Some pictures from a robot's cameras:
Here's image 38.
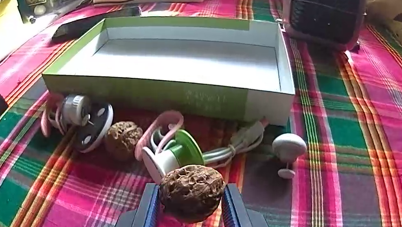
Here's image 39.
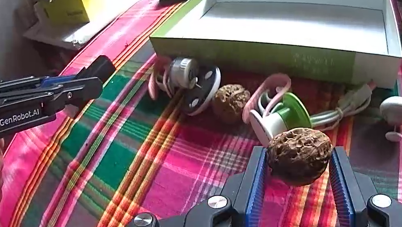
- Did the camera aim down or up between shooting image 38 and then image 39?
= down
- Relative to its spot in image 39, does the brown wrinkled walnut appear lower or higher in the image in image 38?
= lower
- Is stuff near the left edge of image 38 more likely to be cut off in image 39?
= no
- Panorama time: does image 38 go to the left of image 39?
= no
